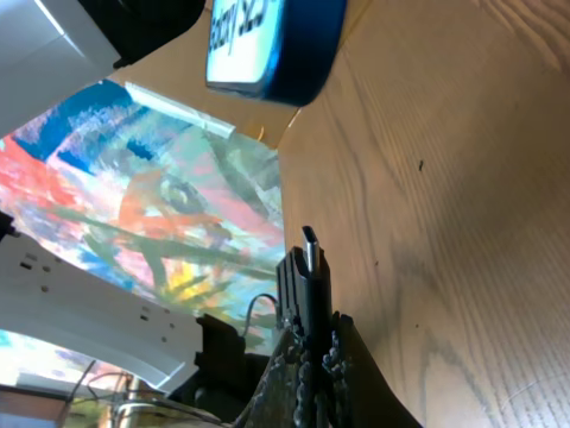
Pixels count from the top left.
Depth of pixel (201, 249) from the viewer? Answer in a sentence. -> The z-distance from the camera to pixel (201, 249) is 119.1 cm.
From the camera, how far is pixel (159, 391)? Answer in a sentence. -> The range from the camera to pixel (159, 391) is 38.0 cm.
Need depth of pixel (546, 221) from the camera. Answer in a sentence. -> Pixel (546, 221) lies at roughly 27.2 cm from the camera.
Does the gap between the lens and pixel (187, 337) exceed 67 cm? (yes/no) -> No.
